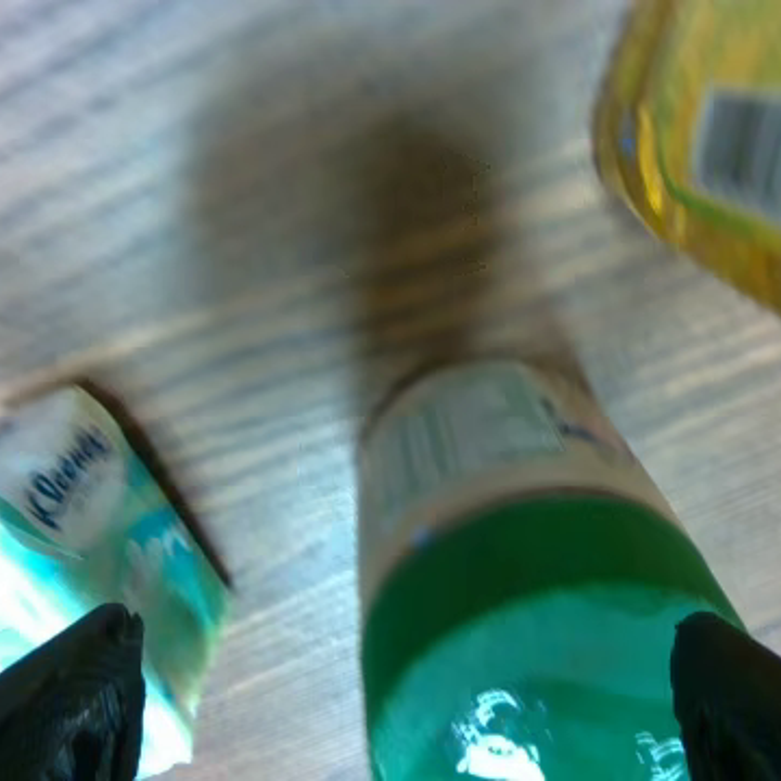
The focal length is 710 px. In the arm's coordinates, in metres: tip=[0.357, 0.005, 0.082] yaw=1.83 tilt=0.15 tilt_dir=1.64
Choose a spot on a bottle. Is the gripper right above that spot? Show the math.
Bottle: at (534, 575)
Spot straight below the gripper: (379, 373)
Error right in the image ≈ 0.018 m
Error up in the image ≈ 0.000 m
Image right, in the arm's axes = (cos(yaw), sin(yaw)) = (cos(1.83), sin(1.83)) = (-0.256, 0.967)
Image up, in the arm's axes = (-sin(yaw), cos(yaw)) = (-0.967, -0.256)
Move = error right × image right + error up × image up = 0.018 × (-0.256, 0.967) + 0.000 × (-0.967, -0.256) = (-0.005, 0.017) m
Target = tip + move = (0.357, 0.005) + (-0.005, 0.017) = (0.352, 0.022) m
Length of the move = √((-0.005)² + 0.017²) = 0.018 m
Lined up (within 0.02 m)? 0.018 < 0.02, so yes
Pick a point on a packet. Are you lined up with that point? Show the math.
Packet: at (42, 532)
Spot straight below the gripper: (379, 373)
Error right in the image ≈ -0.066 m
Error up in the image ≈ -0.008 m
Image right, in the arm's axes = (cos(yaw), sin(yaw)) = (cos(1.83), sin(1.83)) = (-0.256, 0.967)
Image up, in the arm's axes = (-sin(yaw), cos(yaw)) = (-0.967, -0.256)
Move = error right × image right + error up × image up = -0.066 × (-0.256, 0.967) + (-0.008) × (-0.967, -0.256) = (0.025, -0.062) m
Target = tip + move = (0.357, 0.005) + (0.025, -0.062) = (0.382, -0.057) m
Length of the move = √(0.025² + (-0.062)²) = 0.067 m
Lined up (within 0.02 m)? 0.067 ≥ 0.02, so no
